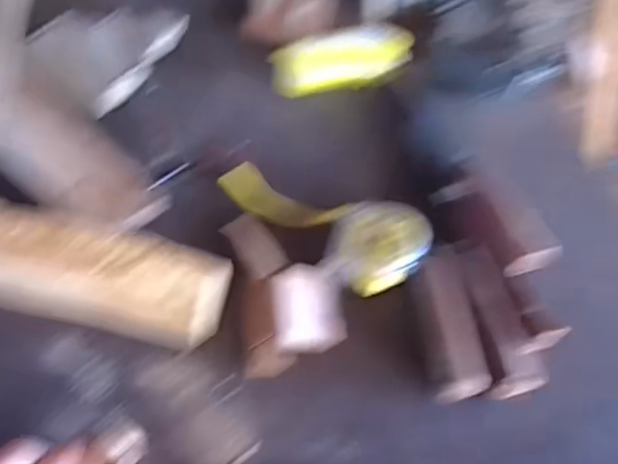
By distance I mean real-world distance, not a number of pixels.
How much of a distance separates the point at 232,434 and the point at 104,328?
0.12 meters

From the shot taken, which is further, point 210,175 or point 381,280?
point 210,175

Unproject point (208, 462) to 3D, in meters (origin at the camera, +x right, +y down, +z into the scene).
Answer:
(-0.065, 0.149, 0.352)

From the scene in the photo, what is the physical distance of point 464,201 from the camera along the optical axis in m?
0.47

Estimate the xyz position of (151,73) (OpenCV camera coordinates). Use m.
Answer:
(-0.154, -0.155, 0.530)

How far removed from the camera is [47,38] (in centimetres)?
50.9

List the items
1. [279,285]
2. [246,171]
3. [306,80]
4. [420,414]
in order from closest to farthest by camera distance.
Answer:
[420,414] → [279,285] → [246,171] → [306,80]

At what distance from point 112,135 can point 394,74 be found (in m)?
0.29

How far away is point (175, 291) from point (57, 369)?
0.318 ft

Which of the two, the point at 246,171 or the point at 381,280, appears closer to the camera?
the point at 381,280

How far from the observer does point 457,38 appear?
2.013 feet

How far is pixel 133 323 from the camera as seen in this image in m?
0.39

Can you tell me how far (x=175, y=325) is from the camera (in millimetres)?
385

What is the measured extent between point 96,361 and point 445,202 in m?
0.31

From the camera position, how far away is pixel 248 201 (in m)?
0.48

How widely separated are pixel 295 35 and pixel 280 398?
404mm

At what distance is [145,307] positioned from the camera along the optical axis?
1.263 feet

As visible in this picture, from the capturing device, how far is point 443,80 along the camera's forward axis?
1.905ft

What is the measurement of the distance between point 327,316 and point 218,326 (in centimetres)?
8.0

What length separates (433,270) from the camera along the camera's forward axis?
0.42 metres

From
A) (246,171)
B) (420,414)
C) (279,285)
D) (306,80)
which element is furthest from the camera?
(306,80)

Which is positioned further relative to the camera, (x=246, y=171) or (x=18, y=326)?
(x=246, y=171)

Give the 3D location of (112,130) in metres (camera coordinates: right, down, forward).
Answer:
(-0.175, -0.091, 0.486)
